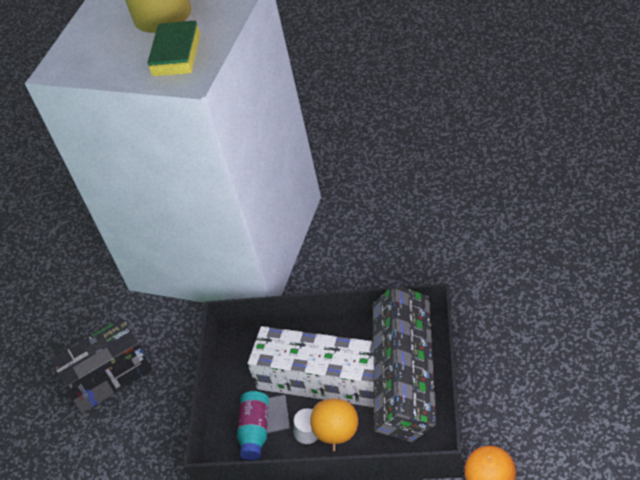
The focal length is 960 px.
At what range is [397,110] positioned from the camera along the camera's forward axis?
6.334ft

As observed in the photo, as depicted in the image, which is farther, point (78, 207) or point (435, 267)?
point (78, 207)

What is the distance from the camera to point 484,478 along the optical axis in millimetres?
1332

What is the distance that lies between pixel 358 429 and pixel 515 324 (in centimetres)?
31.0

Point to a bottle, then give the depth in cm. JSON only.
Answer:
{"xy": [252, 424], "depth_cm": 145.5}

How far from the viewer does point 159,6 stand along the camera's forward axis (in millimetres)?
1367

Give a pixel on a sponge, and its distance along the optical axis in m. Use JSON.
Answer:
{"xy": [174, 48], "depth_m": 1.326}

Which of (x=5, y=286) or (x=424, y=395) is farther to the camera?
(x=5, y=286)

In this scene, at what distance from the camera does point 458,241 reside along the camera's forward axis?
5.536 ft

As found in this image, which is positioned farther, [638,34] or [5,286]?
[638,34]

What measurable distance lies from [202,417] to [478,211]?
2.009ft

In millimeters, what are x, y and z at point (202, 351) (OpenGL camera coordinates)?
(-187, -177, -1534)

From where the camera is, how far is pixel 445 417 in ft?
4.807

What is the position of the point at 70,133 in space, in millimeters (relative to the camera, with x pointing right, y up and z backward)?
(-370, 158, -1429)

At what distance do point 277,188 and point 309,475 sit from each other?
468 millimetres

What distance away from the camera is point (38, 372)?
164.7 centimetres

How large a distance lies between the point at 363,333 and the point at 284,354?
6.30 inches

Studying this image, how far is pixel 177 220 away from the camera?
1.520 metres

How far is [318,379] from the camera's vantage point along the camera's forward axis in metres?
1.474
